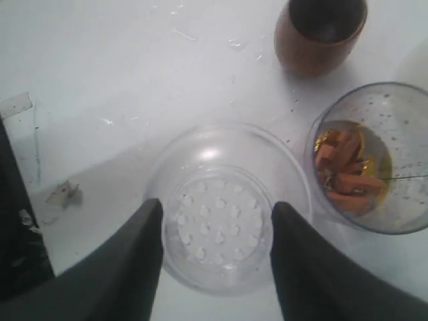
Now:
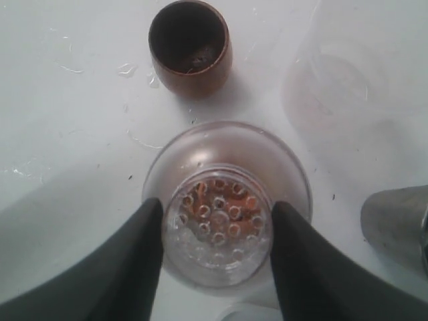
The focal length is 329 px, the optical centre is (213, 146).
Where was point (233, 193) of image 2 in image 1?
moved
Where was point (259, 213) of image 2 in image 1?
moved
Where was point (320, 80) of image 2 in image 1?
out of view
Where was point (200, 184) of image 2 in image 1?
moved
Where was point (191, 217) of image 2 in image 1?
moved
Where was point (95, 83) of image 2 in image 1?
[206, 52]
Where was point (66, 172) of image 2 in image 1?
[168, 131]
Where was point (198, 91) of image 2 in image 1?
[316, 67]
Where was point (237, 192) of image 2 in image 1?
moved
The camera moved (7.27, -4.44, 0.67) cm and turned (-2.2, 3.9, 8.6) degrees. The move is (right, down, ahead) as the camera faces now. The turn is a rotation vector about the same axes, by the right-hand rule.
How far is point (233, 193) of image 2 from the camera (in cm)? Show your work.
Match in image 1: it moved, so can't triangulate
Depth by eye ~ 11.3 cm
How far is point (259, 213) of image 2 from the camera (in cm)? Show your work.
Match in image 1: it moved, so can't triangulate
Depth by eye ~ 11.2 cm
